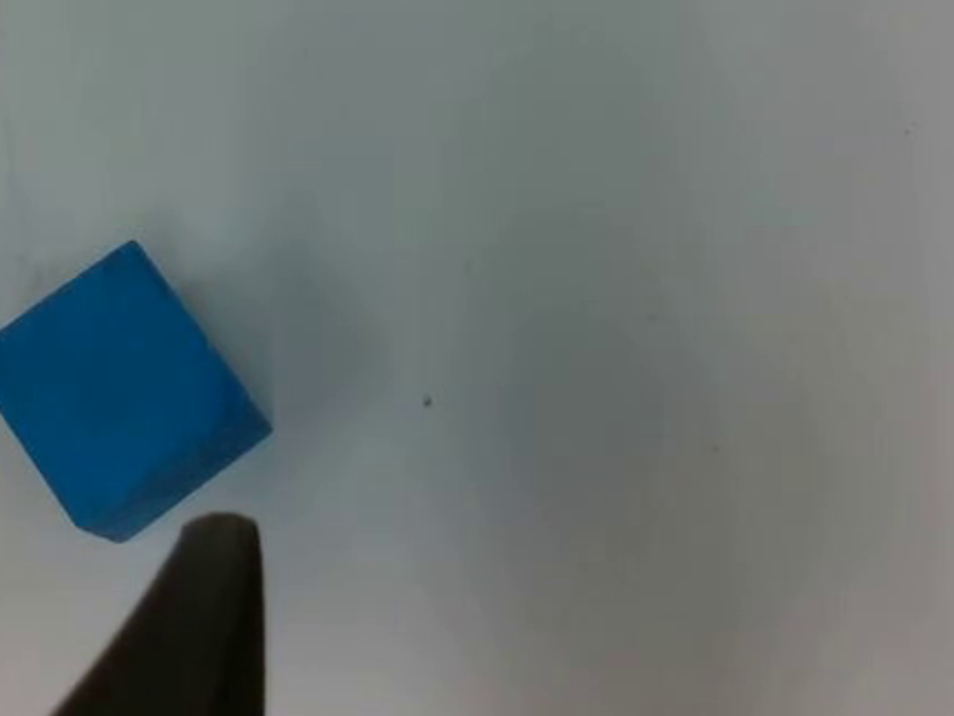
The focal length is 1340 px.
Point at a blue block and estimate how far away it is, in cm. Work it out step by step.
Location: (129, 412)
Endpoints: (47, 297), (186, 493)
Size in the image = √((186 − 47)² + (493 − 297)²) = 240 px
Actual size ≈ 6.0 cm
Depth = focal length × actual size ÷ size in the image = 1340 × 6.0 ÷ 240 = 33.5 cm
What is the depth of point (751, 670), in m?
0.328
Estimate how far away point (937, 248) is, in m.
0.355
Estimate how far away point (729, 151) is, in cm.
36.7
